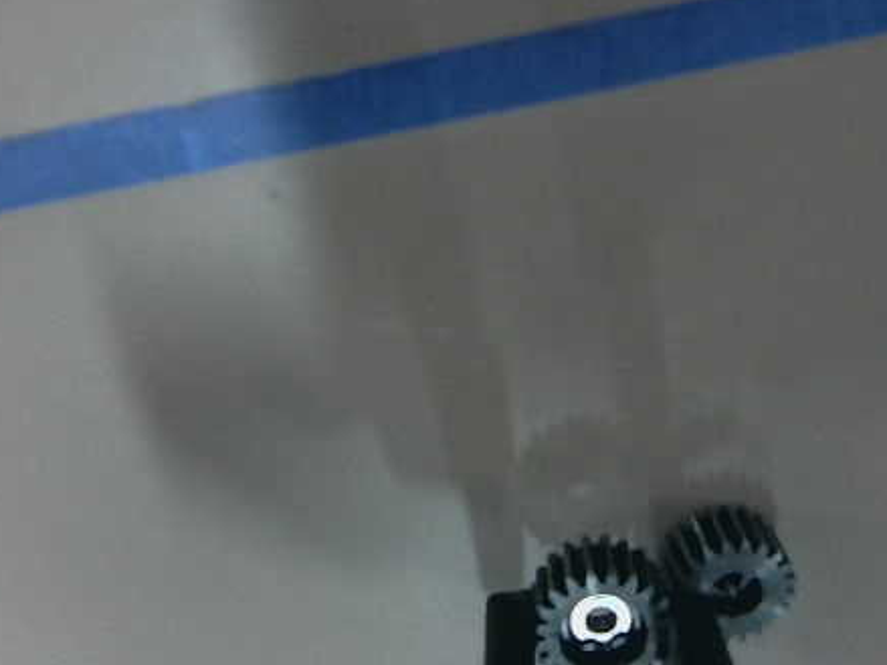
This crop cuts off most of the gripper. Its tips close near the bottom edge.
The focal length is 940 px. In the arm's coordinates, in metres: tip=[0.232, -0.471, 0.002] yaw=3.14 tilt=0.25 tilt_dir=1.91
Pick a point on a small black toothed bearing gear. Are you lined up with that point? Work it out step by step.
Small black toothed bearing gear: at (597, 589)
Spot straight below the gripper: (597, 651)
Error right in the image ~ 0.000 m
Error up in the image ~ 0.016 m
Image right, in the arm's axes = (cos(yaw), sin(yaw)) = (cos(3.14), sin(3.14)) = (-1.000, 0.002)
Image up, in the arm's axes = (-sin(yaw), cos(yaw)) = (-0.002, -1.000)
Move = error right * image right + error up * image up = 0.000 * (-1.000, 0.002) + 0.016 * (-0.002, -1.000) = (0.000, -0.016) m
Target = tip + move = (0.232, -0.471) + (0.000, -0.016) = (0.232, -0.487) m
Distance to move = sqrt(0.000**2 + (-0.016)**2) = 0.016 m
Lined up (within 0.02 m)? 0.016 < 0.02, so yes
